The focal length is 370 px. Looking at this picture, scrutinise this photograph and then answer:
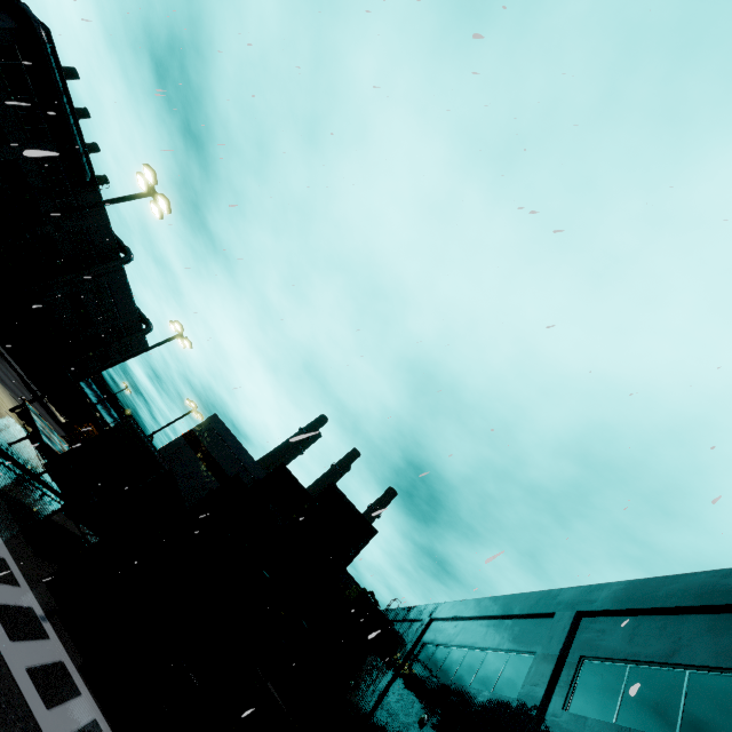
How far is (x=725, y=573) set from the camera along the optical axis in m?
8.47

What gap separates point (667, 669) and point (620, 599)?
2.21 m

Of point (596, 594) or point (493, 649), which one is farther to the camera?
point (493, 649)

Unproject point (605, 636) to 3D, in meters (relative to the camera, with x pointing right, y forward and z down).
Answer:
(6.60, 10.08, 7.45)

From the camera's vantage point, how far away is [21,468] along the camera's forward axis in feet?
49.2

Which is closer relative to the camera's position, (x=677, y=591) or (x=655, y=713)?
(x=655, y=713)

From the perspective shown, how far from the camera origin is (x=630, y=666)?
352 inches

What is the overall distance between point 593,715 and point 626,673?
127 centimetres

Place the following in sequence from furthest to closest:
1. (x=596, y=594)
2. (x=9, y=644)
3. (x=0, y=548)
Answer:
1. (x=596, y=594)
2. (x=0, y=548)
3. (x=9, y=644)

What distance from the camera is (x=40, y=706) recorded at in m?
6.34

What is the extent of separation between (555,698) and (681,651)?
3.61m

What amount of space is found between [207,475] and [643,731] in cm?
3077

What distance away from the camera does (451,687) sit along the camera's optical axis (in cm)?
1389

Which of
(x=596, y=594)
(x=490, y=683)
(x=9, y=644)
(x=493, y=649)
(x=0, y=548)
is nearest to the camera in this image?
(x=9, y=644)

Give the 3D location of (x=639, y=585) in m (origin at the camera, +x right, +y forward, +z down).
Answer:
(7.65, 10.22, 6.12)

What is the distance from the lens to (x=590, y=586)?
11781 millimetres

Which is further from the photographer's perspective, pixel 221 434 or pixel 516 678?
pixel 221 434

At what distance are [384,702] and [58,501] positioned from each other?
18351mm

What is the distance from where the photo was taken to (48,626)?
28.0 feet

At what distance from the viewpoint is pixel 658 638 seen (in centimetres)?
880

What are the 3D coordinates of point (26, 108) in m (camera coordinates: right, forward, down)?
(-28.19, 30.42, -21.44)

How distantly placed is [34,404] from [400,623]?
135 ft

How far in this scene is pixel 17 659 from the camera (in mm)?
6621
